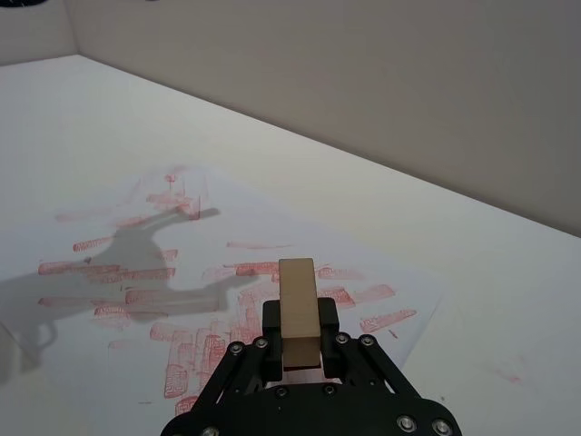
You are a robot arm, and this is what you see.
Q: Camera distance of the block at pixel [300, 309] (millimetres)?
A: approx. 158 millimetres
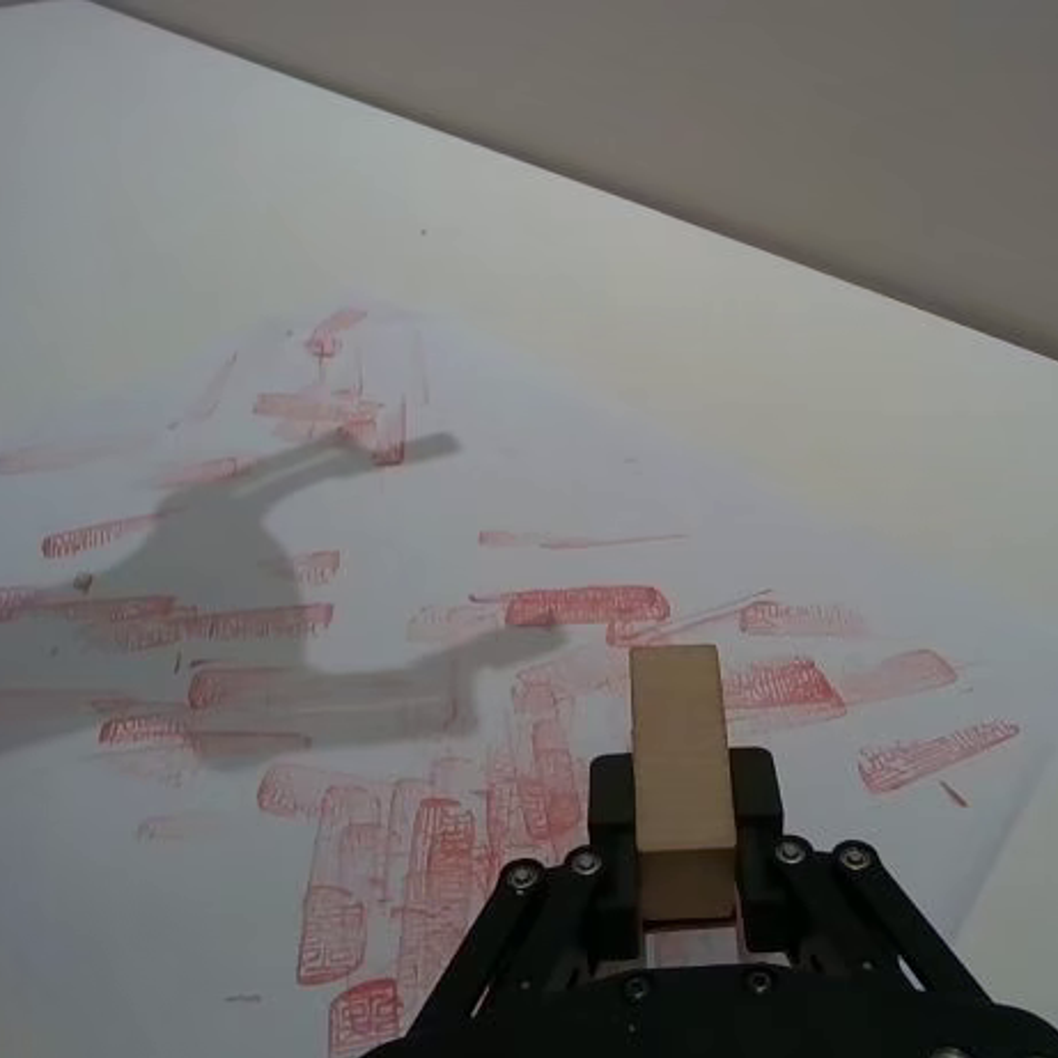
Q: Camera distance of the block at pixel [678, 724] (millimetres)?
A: approx. 164 millimetres
